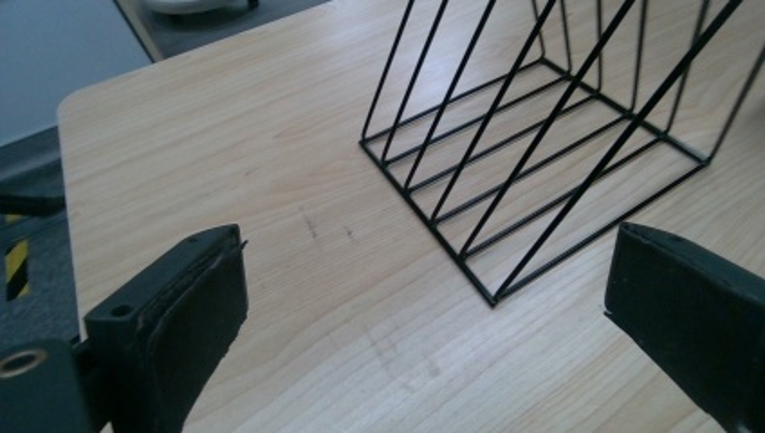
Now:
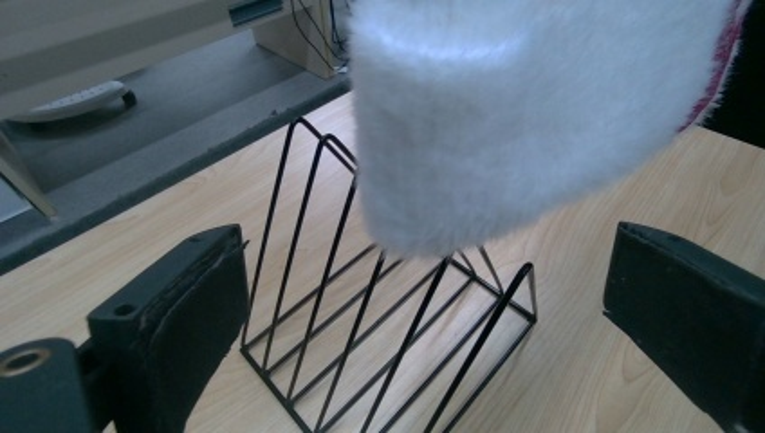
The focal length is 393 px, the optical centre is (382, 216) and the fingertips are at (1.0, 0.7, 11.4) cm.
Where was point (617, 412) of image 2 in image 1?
out of view
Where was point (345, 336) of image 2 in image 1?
[463, 150]
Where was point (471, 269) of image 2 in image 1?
[630, 108]
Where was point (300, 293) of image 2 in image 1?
[422, 106]
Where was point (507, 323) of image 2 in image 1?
[668, 164]
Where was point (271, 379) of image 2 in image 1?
[389, 170]
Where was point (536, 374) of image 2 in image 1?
[700, 216]
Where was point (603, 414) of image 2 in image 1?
out of view
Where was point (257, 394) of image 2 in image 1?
[373, 180]
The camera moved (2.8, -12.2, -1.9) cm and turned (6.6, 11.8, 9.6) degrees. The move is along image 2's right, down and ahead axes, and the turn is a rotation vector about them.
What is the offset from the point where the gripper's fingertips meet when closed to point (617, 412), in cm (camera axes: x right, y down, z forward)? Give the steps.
In image 1: out of view, so can't triangulate
Depth by eye ≈ 28.2 cm
Right of the camera ≈ 17.1 cm
Down from the camera ≈ 14.2 cm
From the fingertips = (right, down, depth) - fingertips = (17.1, 14.2, 28.2) - (1.0, 0.7, 11.4) = (16.1, 13.5, 16.8) cm
If I closed now, would that point be between the fingertips? no
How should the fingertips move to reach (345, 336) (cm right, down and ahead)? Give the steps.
In image 1: (463, 150)
Lens distortion: small
With the camera's turn undone = (463, 150) rotated by (-6.6, -11.8, -9.6) degrees = (373, 191)
Shift in y = 191 - 336 = -145 px
Pixels from centre = 191 - 216 = -25 px
Depth = (focal length × move down - pixels from centre × move ahead) / shift = (393 × (-12.2) - (-25) × (-1.9)) / (-145) = (-4794.6 - 47.5) / (-145) = -4842.1 / (-145) = 33.4 cm
Right of the camera = (x - centre x) × depth / focal length = (345 - 382) × 33.4 / 393 = -3.1 cm
Down from the camera = (y - centre y) × depth / focal length = (336 - 216) × 33.4 / 393 = 10.2 cm
From the fingertips = (right, down, depth) - fingertips = (-3.1, 10.2, 33.4) - (1.0, 0.7, 11.4) = (-4.1, 9.5, 22.0) cm
If I closed now, would that point be between the fingertips? no
